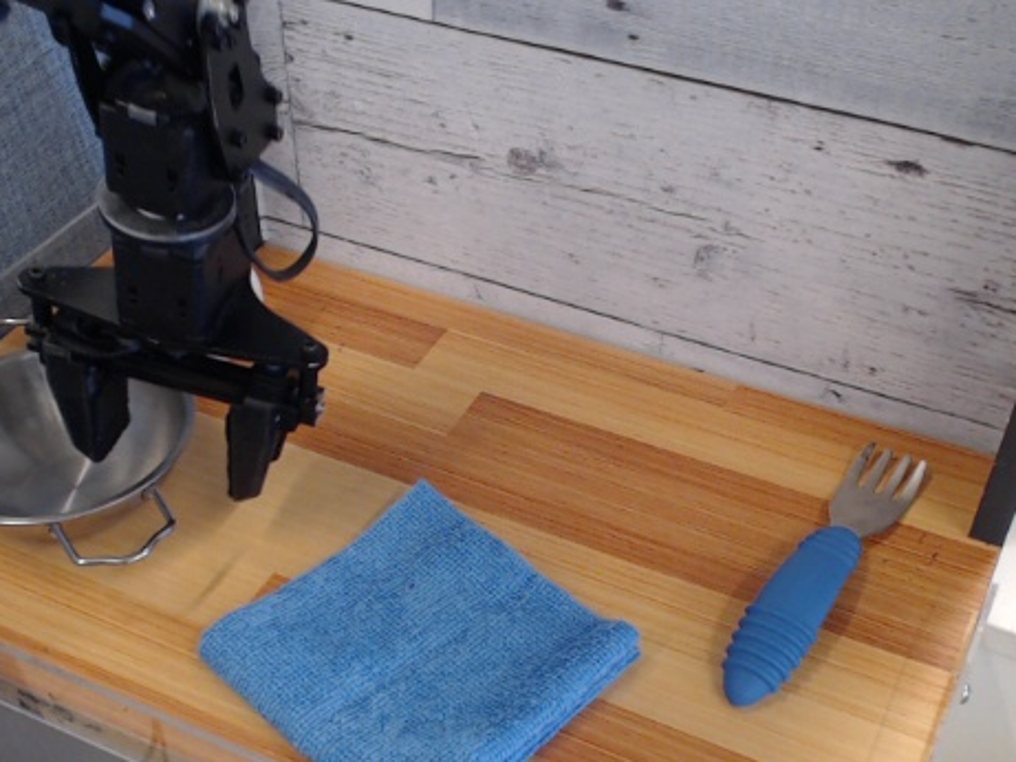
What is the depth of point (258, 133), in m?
0.39
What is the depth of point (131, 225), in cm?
38.2
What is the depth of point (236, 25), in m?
0.34
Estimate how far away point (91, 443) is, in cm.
46.1
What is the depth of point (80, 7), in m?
0.30
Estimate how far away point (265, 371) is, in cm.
43.2
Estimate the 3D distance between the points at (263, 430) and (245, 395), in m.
0.01
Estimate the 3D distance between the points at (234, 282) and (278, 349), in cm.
2.9
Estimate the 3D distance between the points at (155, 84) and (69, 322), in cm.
9.5
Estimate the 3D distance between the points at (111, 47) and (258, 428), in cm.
13.2
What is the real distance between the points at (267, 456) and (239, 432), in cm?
1.3
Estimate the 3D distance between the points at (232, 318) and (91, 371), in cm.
5.1
